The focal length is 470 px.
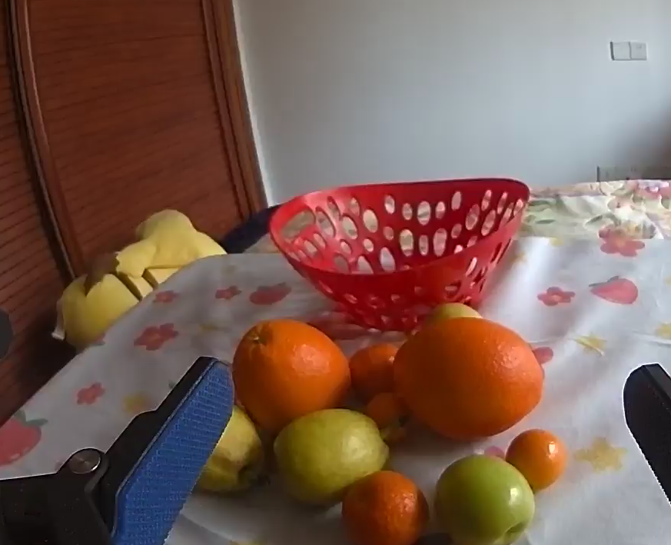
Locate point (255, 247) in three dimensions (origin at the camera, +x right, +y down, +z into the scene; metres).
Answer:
(-0.228, -0.067, 1.337)

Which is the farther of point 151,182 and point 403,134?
point 403,134

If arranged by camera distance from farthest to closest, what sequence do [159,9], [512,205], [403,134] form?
[403,134] > [159,9] > [512,205]

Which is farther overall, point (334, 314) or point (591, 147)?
point (591, 147)

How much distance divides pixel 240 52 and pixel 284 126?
19.23 inches

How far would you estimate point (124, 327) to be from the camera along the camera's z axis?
0.538 meters

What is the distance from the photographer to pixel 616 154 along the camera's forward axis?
189.8cm

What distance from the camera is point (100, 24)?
3.056ft

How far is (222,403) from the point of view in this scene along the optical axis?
0.368ft

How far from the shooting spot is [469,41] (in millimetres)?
1929

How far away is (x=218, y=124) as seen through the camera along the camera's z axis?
4.680 ft

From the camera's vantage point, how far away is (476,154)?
2173 millimetres

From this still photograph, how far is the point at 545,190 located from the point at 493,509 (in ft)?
4.543

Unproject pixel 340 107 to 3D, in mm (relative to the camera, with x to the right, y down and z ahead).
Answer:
(6, -836, 2319)

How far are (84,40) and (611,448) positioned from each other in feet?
3.916

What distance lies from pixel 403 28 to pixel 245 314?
195.2 cm

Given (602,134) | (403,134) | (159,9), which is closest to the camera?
(159,9)

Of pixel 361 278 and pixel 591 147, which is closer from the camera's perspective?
pixel 361 278

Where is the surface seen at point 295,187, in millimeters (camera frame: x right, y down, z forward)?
(-232, -470, 2647)

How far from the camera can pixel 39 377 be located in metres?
0.874

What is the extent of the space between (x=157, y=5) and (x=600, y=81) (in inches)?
72.58

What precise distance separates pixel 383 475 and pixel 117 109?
3.595 feet

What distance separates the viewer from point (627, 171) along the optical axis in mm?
1914
